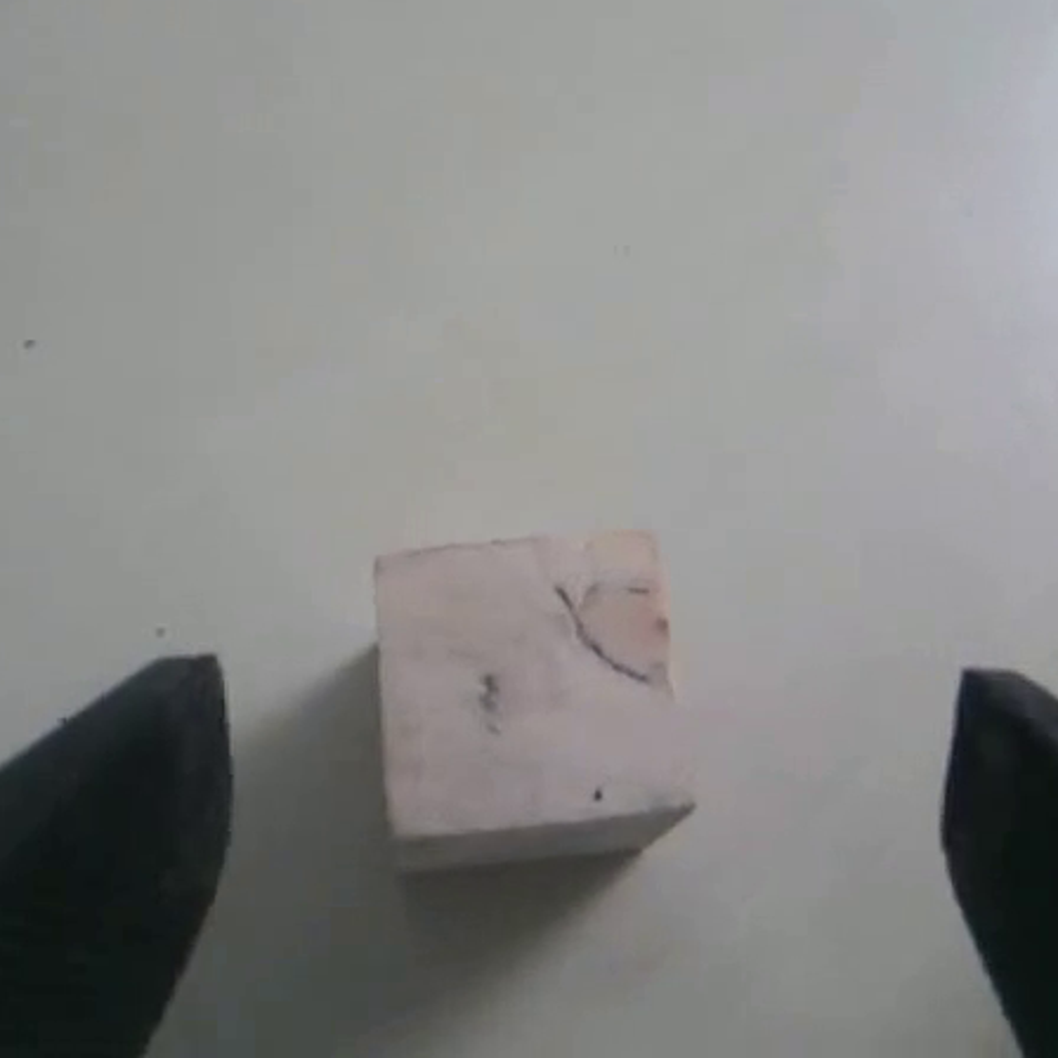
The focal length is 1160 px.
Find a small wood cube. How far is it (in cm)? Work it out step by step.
Position in the image: (530, 709)
Opposite edges: (383, 713), (672, 685)
Size in pixels = sqrt((672 - 383)^2 + (713 - 685)^2) = 290 px
Physical size ≈ 3.7 cm
Depth = focal length * physical size / size in pixels = 1160 * 3.7 / 290 = 14.8 cm
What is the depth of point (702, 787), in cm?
19.3
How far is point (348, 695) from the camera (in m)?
0.192
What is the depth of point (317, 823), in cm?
18.2
